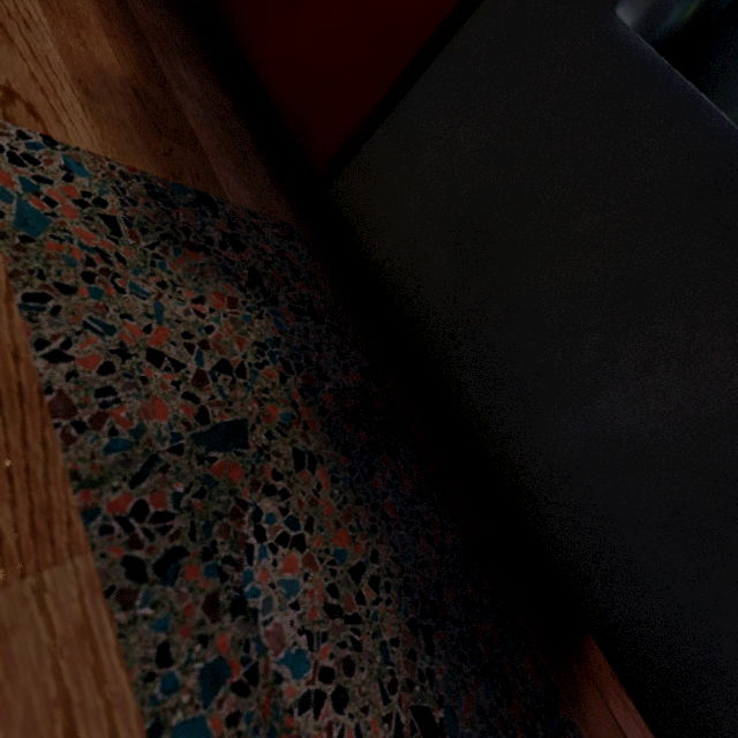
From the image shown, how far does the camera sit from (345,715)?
13.2 inches

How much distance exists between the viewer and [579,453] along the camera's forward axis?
1.68 ft

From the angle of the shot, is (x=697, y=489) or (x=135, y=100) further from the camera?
(x=135, y=100)

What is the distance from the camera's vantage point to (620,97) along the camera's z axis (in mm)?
462

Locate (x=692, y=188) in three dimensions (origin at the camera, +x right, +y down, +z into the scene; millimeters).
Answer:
(378, -211, 431)

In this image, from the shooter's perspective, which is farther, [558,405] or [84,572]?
[558,405]

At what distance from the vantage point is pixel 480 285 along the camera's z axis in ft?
1.87

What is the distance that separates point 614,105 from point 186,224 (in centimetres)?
60

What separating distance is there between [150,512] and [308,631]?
185 mm

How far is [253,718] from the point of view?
286mm

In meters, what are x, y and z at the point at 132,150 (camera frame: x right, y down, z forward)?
(-0.35, -0.33, 0.55)

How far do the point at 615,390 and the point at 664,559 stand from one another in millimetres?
221

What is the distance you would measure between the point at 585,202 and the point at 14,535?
0.67 meters

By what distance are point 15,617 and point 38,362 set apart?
190 millimetres

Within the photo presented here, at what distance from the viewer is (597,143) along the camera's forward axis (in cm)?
48

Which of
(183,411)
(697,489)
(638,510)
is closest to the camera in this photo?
(183,411)

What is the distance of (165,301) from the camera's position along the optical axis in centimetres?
44

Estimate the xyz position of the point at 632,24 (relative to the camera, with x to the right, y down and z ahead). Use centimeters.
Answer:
(37, -48, 51)

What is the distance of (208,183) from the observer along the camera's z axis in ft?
2.12

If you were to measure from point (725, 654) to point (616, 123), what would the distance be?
2.17 ft

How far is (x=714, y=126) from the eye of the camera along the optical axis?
422 mm

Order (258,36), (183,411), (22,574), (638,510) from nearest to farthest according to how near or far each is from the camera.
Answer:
1. (22,574)
2. (183,411)
3. (638,510)
4. (258,36)

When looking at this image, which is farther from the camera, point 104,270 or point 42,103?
point 42,103
